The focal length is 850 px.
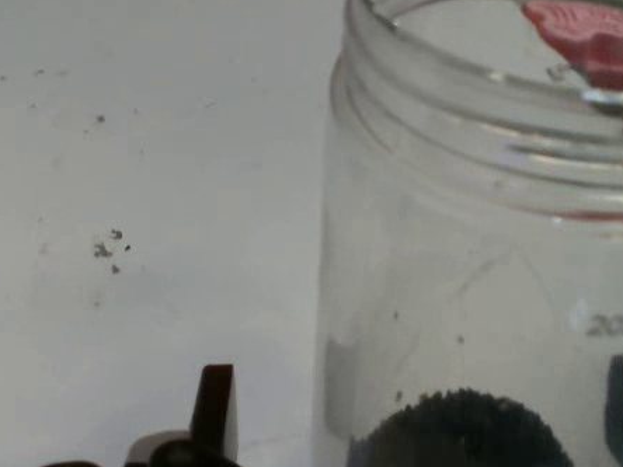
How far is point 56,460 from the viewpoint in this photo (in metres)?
0.261

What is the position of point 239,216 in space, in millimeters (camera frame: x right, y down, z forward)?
(-30, -7, 349)

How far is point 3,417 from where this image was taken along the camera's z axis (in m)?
0.273

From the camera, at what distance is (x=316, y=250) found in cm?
33.5

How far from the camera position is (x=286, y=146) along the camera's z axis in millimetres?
386

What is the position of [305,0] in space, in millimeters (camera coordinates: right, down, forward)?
(-4, -134, 491)

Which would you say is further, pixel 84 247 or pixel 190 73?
pixel 190 73

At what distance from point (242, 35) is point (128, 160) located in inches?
4.77

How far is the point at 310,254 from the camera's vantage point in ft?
1.094

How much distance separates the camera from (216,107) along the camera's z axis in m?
0.409

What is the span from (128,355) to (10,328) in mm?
46

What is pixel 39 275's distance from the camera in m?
0.321

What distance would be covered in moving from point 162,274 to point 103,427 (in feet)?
0.233

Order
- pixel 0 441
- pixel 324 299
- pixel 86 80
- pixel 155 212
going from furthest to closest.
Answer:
pixel 86 80 → pixel 155 212 → pixel 324 299 → pixel 0 441

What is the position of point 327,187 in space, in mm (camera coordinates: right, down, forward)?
(7, -19, 346)

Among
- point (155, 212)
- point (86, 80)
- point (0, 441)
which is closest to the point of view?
point (0, 441)

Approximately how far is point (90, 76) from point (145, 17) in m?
0.065

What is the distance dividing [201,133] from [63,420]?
0.164m

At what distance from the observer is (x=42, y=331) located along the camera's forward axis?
0.984ft

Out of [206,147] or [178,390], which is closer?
[178,390]

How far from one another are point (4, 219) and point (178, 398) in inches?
4.78

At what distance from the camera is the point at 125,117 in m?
0.402
